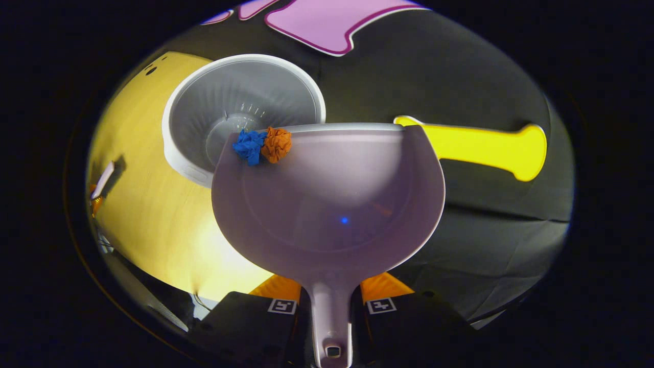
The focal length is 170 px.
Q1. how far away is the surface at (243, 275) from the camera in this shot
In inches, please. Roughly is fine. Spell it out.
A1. fourteen inches

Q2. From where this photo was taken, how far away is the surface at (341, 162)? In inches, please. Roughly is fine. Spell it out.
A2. six inches

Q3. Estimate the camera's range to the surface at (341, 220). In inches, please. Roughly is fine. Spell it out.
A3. six inches

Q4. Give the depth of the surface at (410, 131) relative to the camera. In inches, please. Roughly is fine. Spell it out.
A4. six inches

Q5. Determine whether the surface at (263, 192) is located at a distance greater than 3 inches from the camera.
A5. yes

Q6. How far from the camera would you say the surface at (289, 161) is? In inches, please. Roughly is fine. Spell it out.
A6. six inches

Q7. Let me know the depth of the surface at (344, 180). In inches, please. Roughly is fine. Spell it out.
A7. six inches

